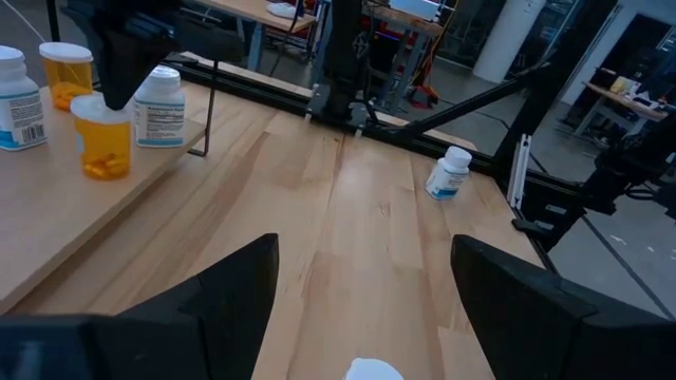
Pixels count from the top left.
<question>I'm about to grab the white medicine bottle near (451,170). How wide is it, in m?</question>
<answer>That'd be about 0.048 m.</answer>
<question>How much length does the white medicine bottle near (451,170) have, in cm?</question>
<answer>About 9.2 cm.</answer>
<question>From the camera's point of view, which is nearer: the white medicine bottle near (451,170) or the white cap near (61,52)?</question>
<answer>That's the white cap.</answer>
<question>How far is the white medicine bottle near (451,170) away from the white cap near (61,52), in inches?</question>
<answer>~20.9 in</answer>
